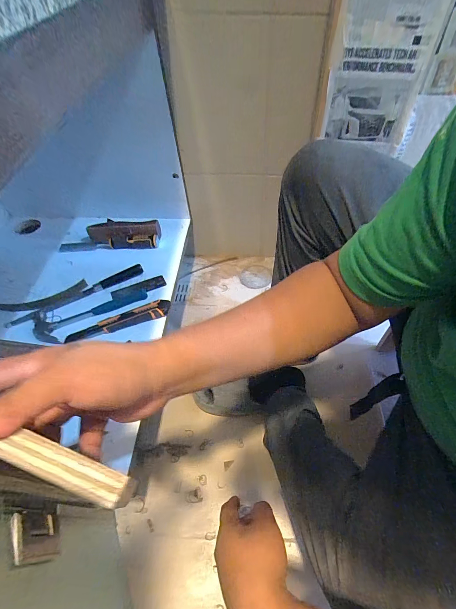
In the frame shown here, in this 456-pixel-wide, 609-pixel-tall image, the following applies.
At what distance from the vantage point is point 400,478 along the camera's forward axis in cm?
35.0

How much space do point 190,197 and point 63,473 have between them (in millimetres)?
860

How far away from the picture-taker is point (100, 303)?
728 millimetres

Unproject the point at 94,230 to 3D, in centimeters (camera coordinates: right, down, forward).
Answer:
(-37.4, -19.7, 87.6)

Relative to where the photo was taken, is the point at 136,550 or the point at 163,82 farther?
the point at 163,82

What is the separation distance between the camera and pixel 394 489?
1.125ft

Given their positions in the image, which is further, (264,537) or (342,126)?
(342,126)

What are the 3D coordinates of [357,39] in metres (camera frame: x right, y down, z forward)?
(0.222, -0.438, 0.525)

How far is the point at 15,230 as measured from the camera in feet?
3.158

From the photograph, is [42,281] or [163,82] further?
[42,281]

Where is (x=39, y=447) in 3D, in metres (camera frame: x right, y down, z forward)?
(-0.119, 0.092, 0.181)

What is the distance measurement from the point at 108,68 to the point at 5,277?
601mm

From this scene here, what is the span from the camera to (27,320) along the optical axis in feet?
2.344

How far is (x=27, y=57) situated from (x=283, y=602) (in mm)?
982

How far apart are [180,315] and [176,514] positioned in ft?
1.736

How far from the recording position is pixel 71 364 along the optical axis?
0.632 feet

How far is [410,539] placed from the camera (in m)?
0.291

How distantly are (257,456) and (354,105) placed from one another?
29.45 inches

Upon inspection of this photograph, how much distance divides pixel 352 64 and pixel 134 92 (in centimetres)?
46.1

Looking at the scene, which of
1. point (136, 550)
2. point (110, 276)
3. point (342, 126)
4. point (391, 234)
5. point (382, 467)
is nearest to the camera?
point (391, 234)

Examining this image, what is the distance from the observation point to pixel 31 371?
20.7 cm

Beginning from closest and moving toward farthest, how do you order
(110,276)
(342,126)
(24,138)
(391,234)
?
(391,234), (342,126), (110,276), (24,138)

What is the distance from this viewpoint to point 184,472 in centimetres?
60.8
